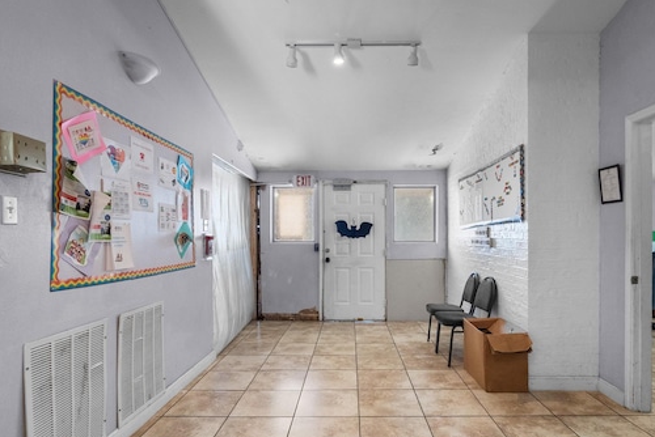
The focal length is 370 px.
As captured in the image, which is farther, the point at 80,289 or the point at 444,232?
the point at 444,232

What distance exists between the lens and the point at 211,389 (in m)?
2.87

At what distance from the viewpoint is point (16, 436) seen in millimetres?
1497

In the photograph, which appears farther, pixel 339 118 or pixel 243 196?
pixel 243 196

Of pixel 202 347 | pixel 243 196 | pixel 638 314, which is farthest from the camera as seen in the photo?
pixel 243 196

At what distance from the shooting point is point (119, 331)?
2.14m

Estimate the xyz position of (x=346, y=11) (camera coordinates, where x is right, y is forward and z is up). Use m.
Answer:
(0.14, 2.59, 1.42)

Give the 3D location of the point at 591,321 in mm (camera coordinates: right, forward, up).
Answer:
(1972, 2562, -768)

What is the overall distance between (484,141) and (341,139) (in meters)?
1.58

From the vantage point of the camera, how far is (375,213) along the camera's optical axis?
513 cm

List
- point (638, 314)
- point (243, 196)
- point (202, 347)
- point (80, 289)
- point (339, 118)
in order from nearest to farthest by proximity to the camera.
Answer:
point (80, 289) < point (638, 314) < point (202, 347) < point (339, 118) < point (243, 196)

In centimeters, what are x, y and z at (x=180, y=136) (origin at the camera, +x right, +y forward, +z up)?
(-111, 292, 62)

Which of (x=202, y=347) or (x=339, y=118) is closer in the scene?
(x=202, y=347)

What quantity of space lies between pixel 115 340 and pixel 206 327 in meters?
1.27

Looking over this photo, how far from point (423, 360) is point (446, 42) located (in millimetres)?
2747

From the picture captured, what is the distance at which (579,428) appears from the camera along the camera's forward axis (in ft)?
6.77

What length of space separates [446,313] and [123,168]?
9.56 feet

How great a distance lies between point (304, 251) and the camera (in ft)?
17.0

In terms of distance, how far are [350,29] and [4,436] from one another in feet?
9.58

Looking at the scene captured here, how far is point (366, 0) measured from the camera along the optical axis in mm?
2492

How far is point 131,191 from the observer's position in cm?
229

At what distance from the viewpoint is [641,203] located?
2.27 meters

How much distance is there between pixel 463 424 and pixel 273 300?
3420mm
